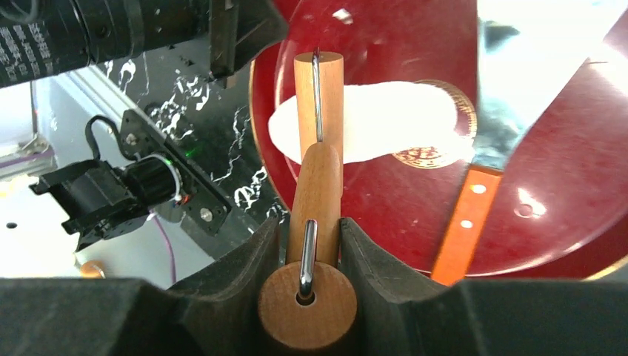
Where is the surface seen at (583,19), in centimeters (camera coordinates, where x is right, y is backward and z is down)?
(15.5, -18.3, -9.3)

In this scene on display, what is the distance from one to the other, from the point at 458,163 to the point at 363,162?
0.08 metres

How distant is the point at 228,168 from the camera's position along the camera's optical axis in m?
0.38

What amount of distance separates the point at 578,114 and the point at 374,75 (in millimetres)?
138

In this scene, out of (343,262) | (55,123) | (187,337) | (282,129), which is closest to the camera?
(187,337)

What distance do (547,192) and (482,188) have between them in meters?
0.04

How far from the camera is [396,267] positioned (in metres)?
0.09

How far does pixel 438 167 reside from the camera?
258mm

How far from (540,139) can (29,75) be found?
0.940 ft

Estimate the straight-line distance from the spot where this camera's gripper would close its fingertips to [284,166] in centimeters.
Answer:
17.8

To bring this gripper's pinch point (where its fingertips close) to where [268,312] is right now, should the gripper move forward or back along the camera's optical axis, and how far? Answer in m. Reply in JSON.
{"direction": "back", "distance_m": 0.063}

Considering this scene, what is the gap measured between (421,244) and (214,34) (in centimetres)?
23.7

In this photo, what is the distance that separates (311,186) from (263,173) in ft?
0.69

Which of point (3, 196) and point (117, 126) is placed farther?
point (117, 126)

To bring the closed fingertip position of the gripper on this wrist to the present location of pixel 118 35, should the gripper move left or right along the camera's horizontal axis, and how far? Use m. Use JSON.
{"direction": "left", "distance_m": 0.083}

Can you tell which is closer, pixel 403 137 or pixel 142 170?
pixel 403 137

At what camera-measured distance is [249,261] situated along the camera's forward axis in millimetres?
92

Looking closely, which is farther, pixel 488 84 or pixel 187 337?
pixel 488 84

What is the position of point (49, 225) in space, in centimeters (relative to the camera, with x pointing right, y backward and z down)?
(-24.1, -28.8, 4.0)

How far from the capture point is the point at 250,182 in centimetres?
37.3

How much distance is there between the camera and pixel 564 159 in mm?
215

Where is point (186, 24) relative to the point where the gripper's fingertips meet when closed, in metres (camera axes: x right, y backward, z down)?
(-0.061, -0.022, -0.102)

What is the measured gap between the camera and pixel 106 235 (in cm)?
33.5

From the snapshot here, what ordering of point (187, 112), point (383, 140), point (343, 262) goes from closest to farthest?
point (343, 262), point (383, 140), point (187, 112)

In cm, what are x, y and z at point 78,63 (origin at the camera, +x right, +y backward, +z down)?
(-10.7, -14.3, -5.3)

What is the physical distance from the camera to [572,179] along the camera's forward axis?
0.712 feet

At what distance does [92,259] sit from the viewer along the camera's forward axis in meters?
0.70
